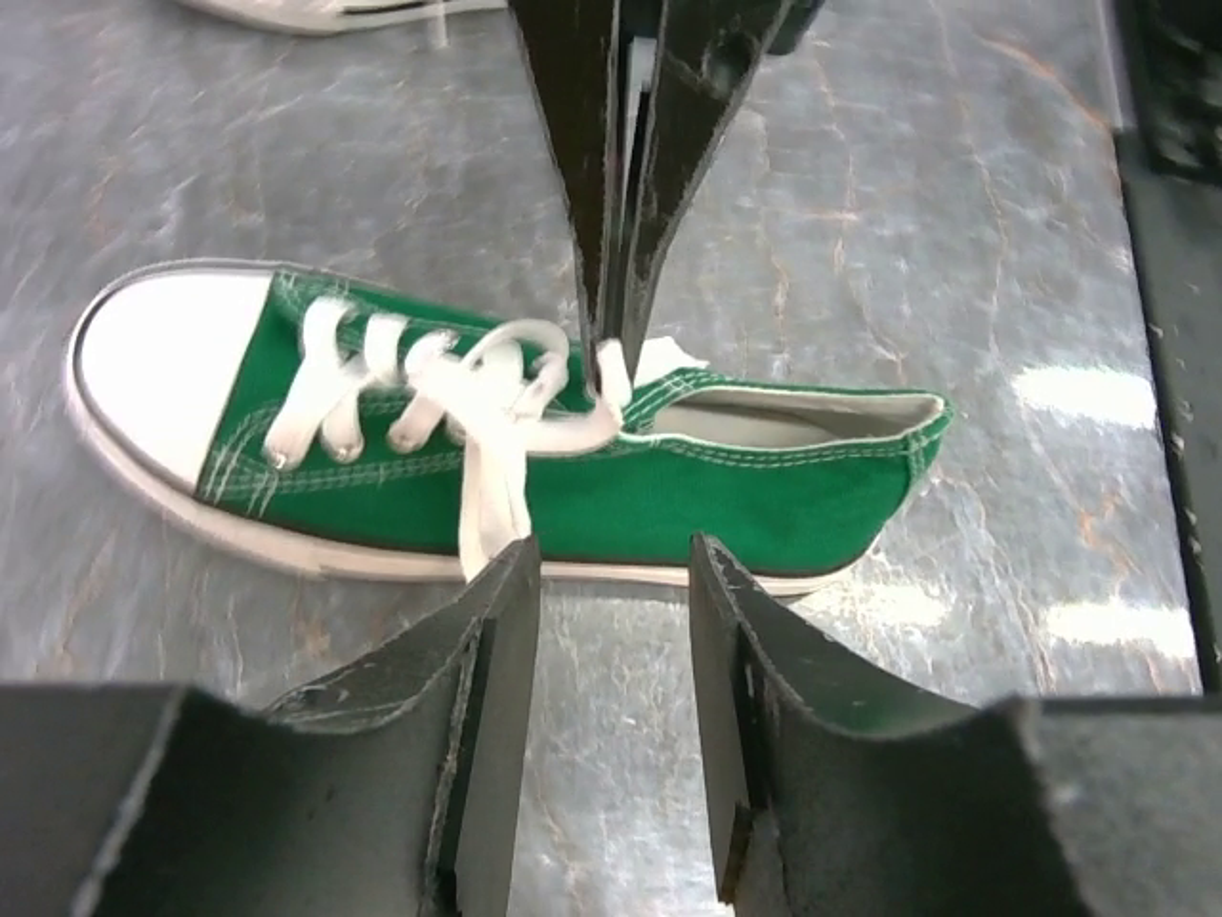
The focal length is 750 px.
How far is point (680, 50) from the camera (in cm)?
11.4
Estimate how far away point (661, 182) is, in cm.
13.3
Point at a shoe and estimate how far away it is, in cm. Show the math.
Pixel: (333, 425)
Opposite edges: (68, 375), (880, 532)
Size in the image = sqrt((880 - 68)^2 + (532 - 375)^2) = 827 px
True size ≈ 24.6 cm
Distance from the camera = focal length * true size / size in the image = 750 * 24.6 / 827 = 22.3 cm
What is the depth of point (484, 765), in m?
0.086
